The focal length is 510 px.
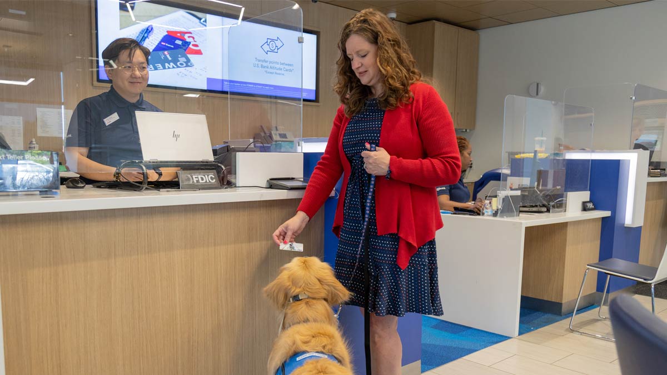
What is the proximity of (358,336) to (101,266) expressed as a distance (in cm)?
118

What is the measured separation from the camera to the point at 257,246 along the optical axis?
1.98 m

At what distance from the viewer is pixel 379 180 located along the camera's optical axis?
5.74 feet

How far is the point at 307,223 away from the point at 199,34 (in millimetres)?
1417

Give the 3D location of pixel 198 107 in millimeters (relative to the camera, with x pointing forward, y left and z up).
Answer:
(2775, 734, 436)

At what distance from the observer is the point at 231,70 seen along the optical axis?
113 inches

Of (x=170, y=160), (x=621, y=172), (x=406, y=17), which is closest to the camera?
(x=170, y=160)

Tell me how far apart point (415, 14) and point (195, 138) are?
206 inches

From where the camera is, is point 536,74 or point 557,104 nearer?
point 557,104

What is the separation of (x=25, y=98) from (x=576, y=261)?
12.7 feet

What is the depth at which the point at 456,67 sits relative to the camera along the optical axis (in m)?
7.23

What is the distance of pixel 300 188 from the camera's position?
6.77ft

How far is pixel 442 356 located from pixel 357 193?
1657 mm

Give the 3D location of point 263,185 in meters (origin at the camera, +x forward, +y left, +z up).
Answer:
(2.13, 0.29, 0.01)

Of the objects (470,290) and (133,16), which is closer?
(133,16)

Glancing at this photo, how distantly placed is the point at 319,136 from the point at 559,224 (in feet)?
10.5

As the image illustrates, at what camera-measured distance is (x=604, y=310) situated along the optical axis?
13.4 feet

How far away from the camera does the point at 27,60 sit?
2.28 meters

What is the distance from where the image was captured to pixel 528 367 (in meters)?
2.88

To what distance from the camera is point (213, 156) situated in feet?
7.61

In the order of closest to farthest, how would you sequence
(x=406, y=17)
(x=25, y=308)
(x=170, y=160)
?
(x=25, y=308) < (x=170, y=160) < (x=406, y=17)

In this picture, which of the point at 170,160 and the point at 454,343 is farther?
the point at 454,343

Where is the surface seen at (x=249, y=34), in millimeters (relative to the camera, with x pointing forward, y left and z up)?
(2869, 474, 861)
